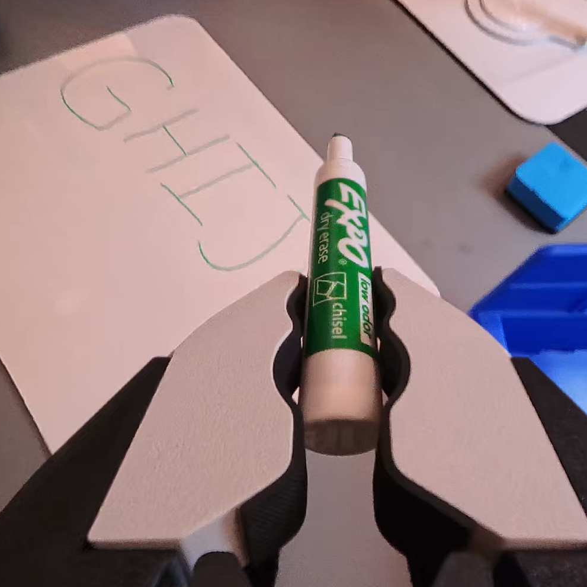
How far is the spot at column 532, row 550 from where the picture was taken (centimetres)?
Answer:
The spot at column 532, row 550 appears at a camera distance of 6 cm.
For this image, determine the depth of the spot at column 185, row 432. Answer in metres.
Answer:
The z-distance from the camera to the spot at column 185, row 432 is 0.08 m.
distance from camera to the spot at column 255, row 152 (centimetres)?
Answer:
The spot at column 255, row 152 has a depth from the camera of 34 cm.
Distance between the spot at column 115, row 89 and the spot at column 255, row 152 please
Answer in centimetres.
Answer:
A straight line from the spot at column 115, row 89 to the spot at column 255, row 152 would be 11 cm long.
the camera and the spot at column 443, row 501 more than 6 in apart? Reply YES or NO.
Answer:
NO
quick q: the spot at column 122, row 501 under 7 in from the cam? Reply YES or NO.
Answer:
YES
